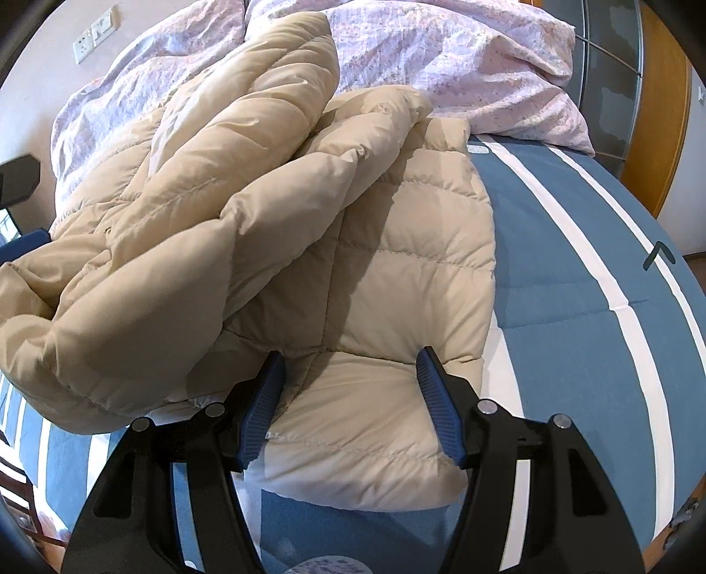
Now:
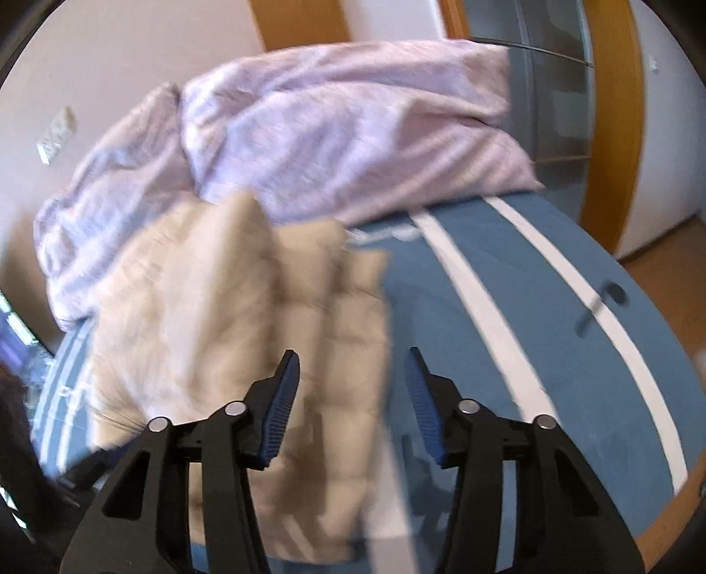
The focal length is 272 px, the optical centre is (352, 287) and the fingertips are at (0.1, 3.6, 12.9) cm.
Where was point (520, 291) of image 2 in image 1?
[591, 217]
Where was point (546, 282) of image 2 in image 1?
[611, 219]
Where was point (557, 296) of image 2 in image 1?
[623, 233]
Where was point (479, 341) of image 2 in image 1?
[564, 244]
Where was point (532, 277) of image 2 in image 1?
[599, 211]
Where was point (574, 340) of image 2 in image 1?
[642, 272]
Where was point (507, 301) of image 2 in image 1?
[582, 222]
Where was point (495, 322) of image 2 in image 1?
[575, 233]
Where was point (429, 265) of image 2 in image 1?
[503, 177]
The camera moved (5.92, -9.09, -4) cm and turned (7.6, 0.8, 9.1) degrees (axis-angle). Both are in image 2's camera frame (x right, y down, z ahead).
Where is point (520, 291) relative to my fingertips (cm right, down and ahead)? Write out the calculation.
In image 1: (591, 217)
Lens distortion: too large to triangulate
Estimated depth ≈ 25.5 cm
Right of the camera ≈ 18.3 cm
Down from the camera ≈ 0.4 cm
From the fingertips = (right, down, depth) - fingertips = (18.3, 0.4, 25.5) - (0.1, 3.6, 12.9) = (18.2, -3.2, 12.6) cm
If I closed now, would that point be between the fingertips? no
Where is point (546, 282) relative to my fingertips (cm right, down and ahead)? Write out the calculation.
In image 1: (611, 219)
Lens distortion: too large to triangulate
Estimated depth ≈ 25.3 cm
Right of the camera ≈ 22.1 cm
Down from the camera ≈ -0.6 cm
From the fingertips = (right, down, depth) - fingertips = (22.1, -0.6, 25.3) - (0.1, 3.6, 12.9) = (22.0, -4.2, 12.4) cm
If I closed now, would that point be between the fingertips? no
